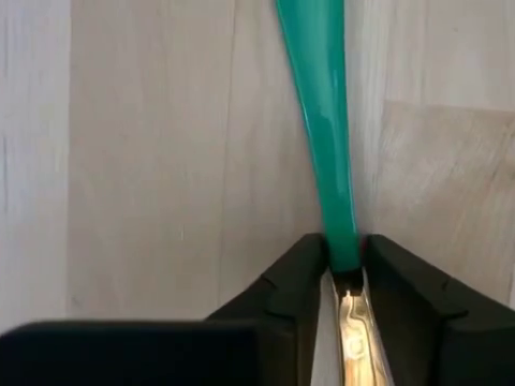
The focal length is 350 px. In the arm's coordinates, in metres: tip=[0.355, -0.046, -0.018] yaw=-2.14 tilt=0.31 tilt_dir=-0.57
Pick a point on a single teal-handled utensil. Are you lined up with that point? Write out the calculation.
Single teal-handled utensil: at (328, 161)
Going straight down, the gripper lands at: (343, 250)
Offset right in the picture ≈ -0.006 m
Offset up in the picture ≈ 0.027 m
Picture right, in the arm's axes = (cos(yaw), sin(yaw)) = (cos(-2.14), sin(-2.14)) = (-0.539, -0.842)
Picture up, in the arm's axes = (-sin(yaw), cos(yaw)) = (0.842, -0.539)
Move = offset right × picture right + offset up × picture up = -0.006 × (-0.539, -0.842) + 0.027 × (0.842, -0.539) = (0.026, -0.010) m
Target = tip + move = (0.355, -0.046) + (0.026, -0.010) = (0.381, -0.056) m
Length of the move = √(0.026² + (-0.010)²) = 0.028 m
Lined up (within 0.02 m)? 0.028 ≥ 0.02, so no
